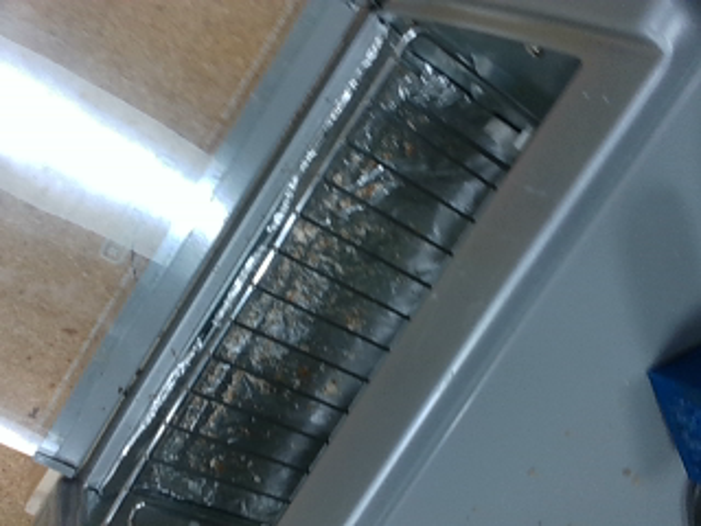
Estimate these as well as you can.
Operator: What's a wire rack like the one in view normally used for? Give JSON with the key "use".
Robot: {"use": "holding food while it cooks"}
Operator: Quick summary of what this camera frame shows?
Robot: A tilted, slightly blurry view into a grey metal appliance with a dark wire rack over crumb-covered foil, with part of a blue object at the right edge.
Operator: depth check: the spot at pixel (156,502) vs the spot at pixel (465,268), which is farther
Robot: the spot at pixel (156,502)
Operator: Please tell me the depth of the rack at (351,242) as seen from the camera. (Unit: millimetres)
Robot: 361 mm
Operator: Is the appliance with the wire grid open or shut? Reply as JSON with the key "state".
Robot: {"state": "open"}
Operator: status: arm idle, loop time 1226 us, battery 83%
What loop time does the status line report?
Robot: The reported loop time is 1226 us.
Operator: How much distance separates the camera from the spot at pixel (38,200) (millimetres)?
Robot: 371 mm
